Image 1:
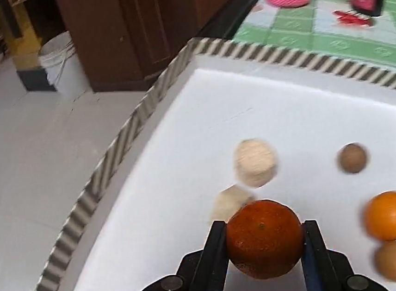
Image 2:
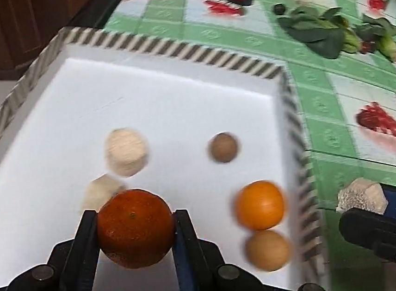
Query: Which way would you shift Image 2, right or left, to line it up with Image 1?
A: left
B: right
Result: B
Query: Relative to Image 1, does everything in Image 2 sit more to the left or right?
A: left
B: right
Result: A
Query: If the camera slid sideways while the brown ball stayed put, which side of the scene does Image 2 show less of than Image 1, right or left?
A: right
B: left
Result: B
